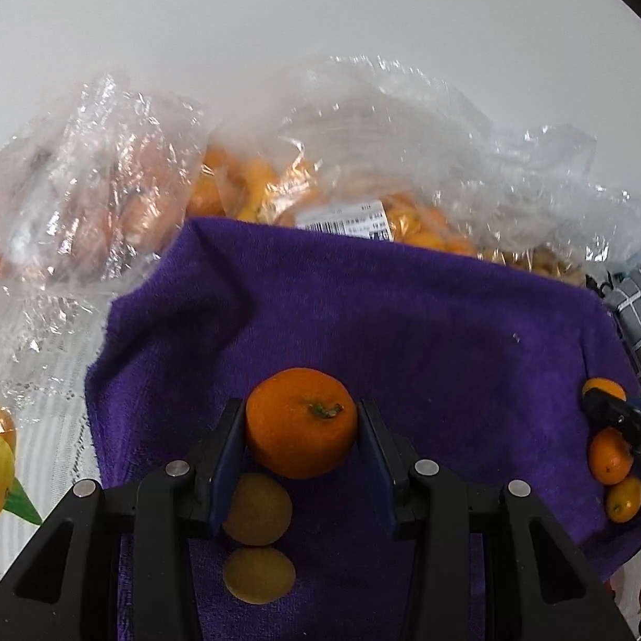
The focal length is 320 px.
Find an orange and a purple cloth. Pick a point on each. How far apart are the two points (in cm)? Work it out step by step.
Orange: pixel (301, 418), depth ≈ 9.8 cm
Purple cloth: pixel (475, 360), depth ≈ 17.1 cm
Gap in the image plane ≈ 10.5 cm
Depth gap = 17.1 - 9.8 = 7.3 cm
Total distance = √(gap in the image plane² + depth gap²) = √(10.5² + 7.3²) = 12.8 cm
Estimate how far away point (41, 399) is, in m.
0.123
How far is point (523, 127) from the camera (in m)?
0.162
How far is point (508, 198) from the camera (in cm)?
18.9
